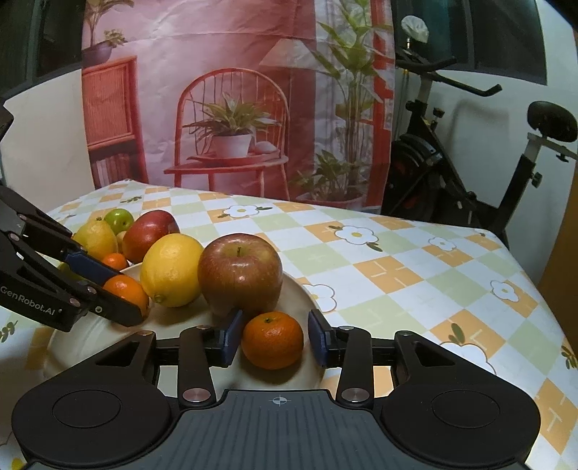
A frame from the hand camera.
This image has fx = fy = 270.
The distance between the camera and the exercise bike at <424, 175> comes out to 101.6 centimeters.
From the plate at <90, 336> to the spot at pixel <88, 317> it is 1.8 centimeters.
The camera is separated from the plate at <90, 336> by 16.7 centimeters.
